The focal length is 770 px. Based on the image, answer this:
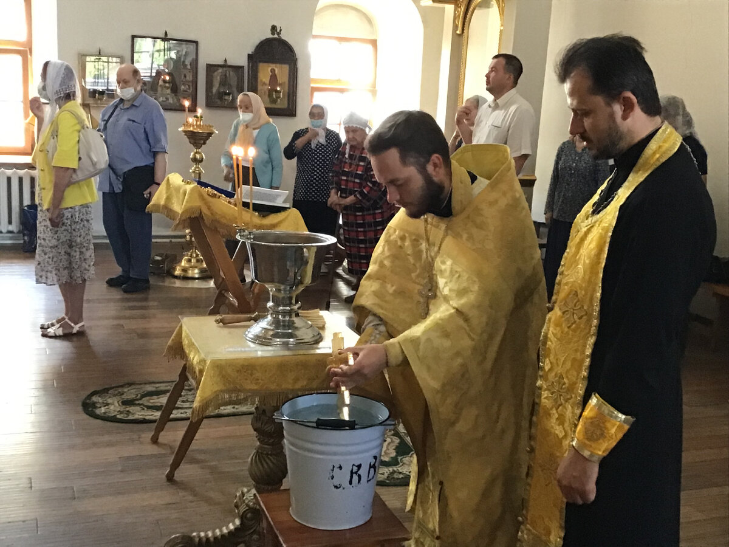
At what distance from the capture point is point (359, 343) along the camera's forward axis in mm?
2109

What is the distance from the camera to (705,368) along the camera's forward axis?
16.4ft

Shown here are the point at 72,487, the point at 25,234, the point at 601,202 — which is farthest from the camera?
the point at 25,234

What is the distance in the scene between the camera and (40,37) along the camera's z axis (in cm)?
832

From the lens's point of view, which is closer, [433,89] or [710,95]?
[710,95]

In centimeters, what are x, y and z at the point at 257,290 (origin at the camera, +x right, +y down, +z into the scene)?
(-42, 7, 306)

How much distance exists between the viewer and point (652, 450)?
1531 mm

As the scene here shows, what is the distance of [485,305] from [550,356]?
215mm

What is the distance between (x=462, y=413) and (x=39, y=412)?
2.39 meters

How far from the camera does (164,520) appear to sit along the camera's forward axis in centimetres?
266

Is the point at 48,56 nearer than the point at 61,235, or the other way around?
the point at 61,235

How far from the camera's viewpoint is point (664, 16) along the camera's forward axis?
639 cm

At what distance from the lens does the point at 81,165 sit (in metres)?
4.49

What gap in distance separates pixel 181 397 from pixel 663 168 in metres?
2.88

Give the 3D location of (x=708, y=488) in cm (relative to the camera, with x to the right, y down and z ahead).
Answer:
(143, 89, 320)

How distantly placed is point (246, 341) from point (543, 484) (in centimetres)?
90

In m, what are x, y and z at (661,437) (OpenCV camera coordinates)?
(0.58, 0.32, 1.52)

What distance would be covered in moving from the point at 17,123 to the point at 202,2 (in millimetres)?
2500

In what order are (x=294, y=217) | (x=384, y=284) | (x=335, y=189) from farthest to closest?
(x=335, y=189) > (x=294, y=217) > (x=384, y=284)

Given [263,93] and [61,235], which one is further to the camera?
[263,93]

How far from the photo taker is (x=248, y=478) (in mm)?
3035

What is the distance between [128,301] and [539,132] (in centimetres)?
449

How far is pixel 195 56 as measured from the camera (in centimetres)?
824
